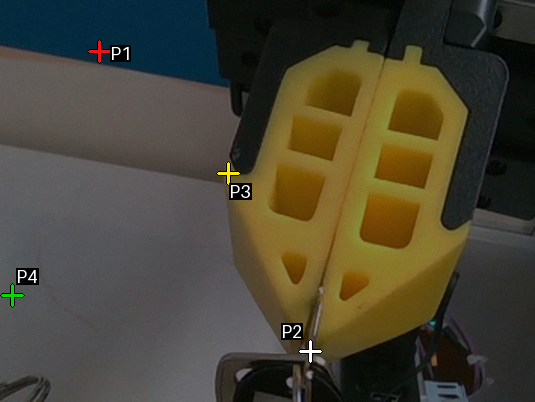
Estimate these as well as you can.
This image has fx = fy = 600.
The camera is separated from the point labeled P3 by 12 cm.
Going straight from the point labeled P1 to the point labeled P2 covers 74 cm.
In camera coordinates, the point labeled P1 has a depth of 78 cm.
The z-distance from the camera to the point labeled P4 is 57 cm.
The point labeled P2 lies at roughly 11 cm from the camera.
